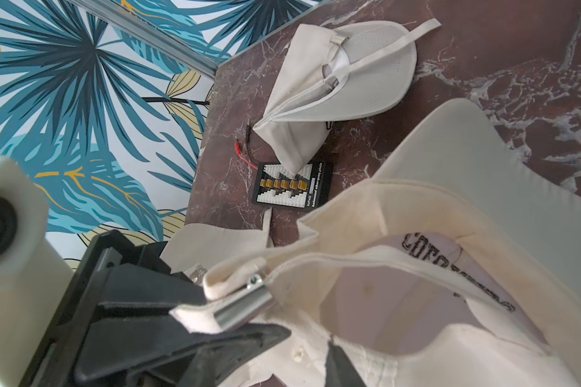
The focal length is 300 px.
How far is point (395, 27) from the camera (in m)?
0.373
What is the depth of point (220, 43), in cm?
72.0
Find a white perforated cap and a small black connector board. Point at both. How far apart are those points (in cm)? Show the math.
White perforated cap: pixel (347, 70), depth ≈ 38.1 cm
Small black connector board: pixel (291, 188), depth ≈ 43.6 cm
Gap in the image plane ≈ 15.4 cm
Depth gap = 43.6 - 38.1 = 5.5 cm
Straight-line distance = √(gap in the image plane² + depth gap²) = √(15.4² + 5.5²) = 16.4 cm
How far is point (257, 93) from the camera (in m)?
0.597
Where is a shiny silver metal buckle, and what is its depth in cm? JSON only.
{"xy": [244, 299], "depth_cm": 11.2}
